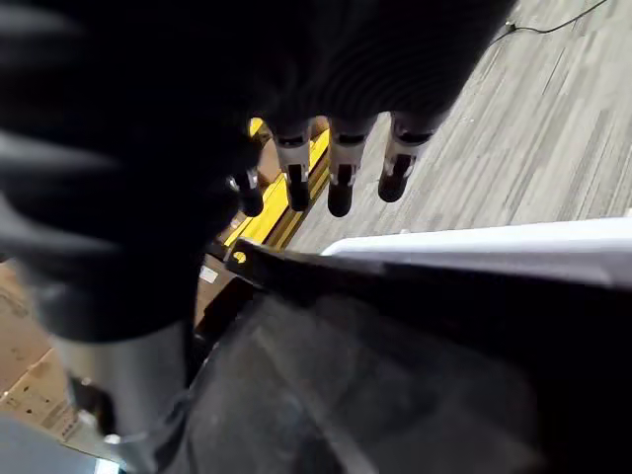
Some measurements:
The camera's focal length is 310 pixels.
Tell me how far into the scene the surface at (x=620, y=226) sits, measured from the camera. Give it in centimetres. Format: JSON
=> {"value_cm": 15.0}
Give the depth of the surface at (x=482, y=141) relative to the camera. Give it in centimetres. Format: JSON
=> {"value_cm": 103.9}
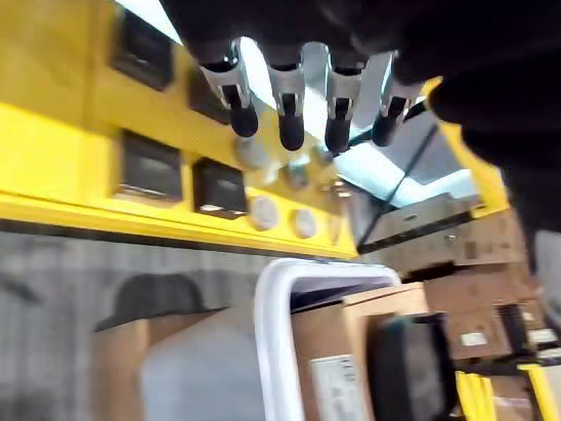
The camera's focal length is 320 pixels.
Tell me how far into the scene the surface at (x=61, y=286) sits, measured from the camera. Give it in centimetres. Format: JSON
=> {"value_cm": 59.6}
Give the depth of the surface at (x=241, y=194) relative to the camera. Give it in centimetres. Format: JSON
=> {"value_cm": 70.3}
